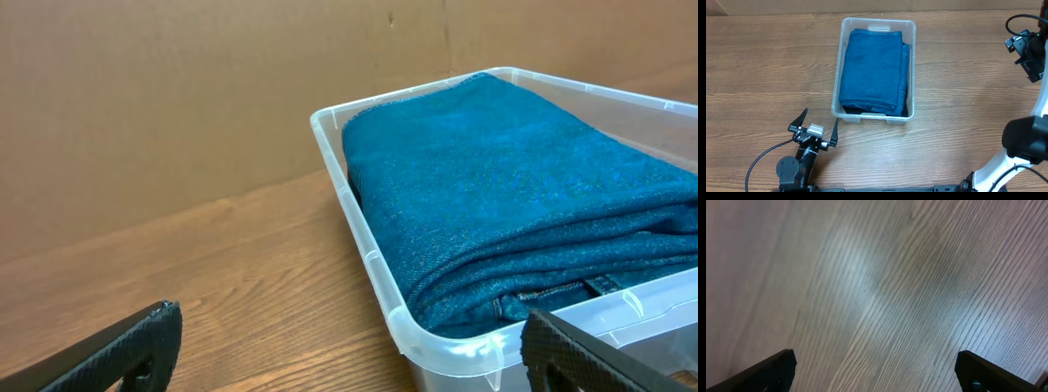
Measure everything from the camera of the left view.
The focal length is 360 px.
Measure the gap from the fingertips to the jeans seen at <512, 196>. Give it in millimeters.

173 mm.

